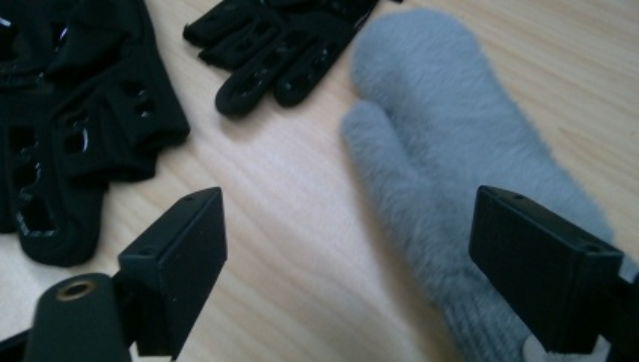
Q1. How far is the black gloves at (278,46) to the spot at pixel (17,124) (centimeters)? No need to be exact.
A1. 14cm

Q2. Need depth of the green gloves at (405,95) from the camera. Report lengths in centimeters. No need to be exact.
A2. not visible

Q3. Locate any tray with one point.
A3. no tray in this image

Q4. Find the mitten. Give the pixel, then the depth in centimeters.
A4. (454,172), 15cm

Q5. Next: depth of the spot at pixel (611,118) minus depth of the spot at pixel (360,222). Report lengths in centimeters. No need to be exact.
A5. 5cm

